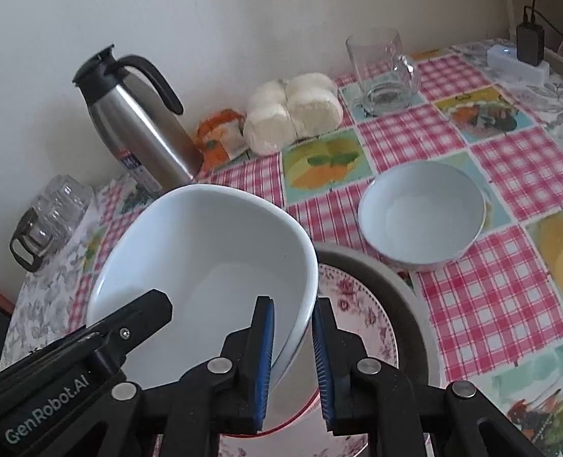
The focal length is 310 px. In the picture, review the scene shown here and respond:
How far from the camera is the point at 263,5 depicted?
0.472 m

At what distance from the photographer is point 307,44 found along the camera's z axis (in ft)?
1.760

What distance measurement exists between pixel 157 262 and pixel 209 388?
11.1cm

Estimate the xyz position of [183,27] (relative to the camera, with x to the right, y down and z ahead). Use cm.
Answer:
(-19.0, -38.3, 48.7)

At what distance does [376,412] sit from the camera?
62 mm

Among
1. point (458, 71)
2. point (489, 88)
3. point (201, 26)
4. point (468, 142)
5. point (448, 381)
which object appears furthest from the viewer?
point (201, 26)

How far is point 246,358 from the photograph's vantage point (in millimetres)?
86

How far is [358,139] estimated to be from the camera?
1.360 ft

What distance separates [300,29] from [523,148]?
1.459 feet

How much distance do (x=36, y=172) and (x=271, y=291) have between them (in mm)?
885

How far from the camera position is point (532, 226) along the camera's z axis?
23.9 cm

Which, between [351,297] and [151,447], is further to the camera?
[351,297]

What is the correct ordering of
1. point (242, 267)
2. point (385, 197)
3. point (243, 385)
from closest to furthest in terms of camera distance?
point (243, 385)
point (242, 267)
point (385, 197)

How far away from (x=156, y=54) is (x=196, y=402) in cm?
64.2

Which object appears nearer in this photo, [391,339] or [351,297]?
[391,339]

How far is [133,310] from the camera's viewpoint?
0.129 metres

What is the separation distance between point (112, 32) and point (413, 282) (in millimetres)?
668

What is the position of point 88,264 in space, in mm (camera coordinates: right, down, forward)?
(-369, 70, 515)

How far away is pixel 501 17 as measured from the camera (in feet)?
1.457

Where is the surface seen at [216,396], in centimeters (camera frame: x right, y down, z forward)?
(-1.7, 4.3, 7.1)

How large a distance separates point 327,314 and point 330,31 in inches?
23.05

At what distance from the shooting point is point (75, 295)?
1.563 ft

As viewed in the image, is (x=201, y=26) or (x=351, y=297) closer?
(x=351, y=297)
